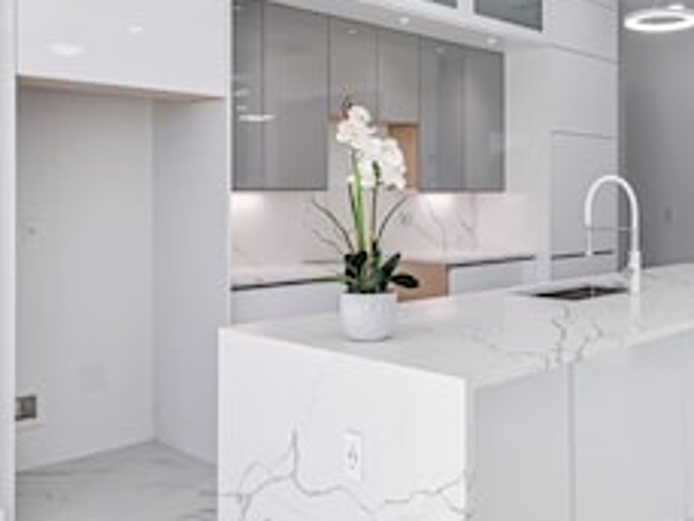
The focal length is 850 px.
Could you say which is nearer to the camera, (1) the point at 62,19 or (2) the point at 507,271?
(1) the point at 62,19

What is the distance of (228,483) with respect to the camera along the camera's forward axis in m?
2.69

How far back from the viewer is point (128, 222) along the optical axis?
179 inches

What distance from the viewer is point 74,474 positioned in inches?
168

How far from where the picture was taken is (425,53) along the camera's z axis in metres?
5.40

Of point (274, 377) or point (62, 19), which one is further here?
point (62, 19)

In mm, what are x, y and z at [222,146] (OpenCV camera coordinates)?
(-534, -536, 4069)

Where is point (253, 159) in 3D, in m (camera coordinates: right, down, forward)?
(-0.44, -0.53, 4.45)

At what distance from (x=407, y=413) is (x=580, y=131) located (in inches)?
174

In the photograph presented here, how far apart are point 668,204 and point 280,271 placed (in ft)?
14.5

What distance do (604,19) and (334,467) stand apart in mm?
4942

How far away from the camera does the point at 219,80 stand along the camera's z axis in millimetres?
3987

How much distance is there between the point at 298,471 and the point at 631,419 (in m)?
1.24

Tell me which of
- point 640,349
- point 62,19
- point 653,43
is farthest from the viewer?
point 653,43

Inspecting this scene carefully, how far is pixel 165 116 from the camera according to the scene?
4.46 m

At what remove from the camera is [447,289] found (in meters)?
5.32

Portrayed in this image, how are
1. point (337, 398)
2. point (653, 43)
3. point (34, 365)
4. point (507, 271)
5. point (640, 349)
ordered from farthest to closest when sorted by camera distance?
point (653, 43) → point (507, 271) → point (34, 365) → point (640, 349) → point (337, 398)

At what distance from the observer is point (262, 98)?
4.48 metres

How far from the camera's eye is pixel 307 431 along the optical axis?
2.38 metres

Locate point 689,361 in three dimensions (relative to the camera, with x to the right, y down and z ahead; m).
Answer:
(1.37, 0.41, 3.25)

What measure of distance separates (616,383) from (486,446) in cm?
71

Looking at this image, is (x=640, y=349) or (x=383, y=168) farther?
(x=640, y=349)

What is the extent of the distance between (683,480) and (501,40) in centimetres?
338
